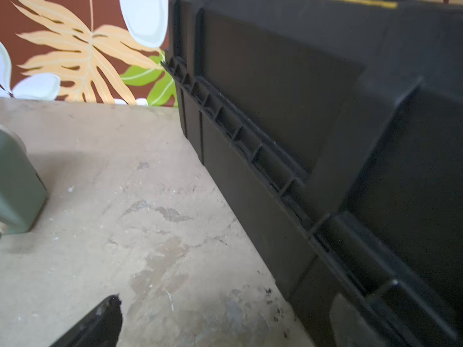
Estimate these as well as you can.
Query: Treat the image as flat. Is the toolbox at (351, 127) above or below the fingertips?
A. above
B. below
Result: A
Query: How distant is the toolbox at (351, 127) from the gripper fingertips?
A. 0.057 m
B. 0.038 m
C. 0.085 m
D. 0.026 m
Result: C
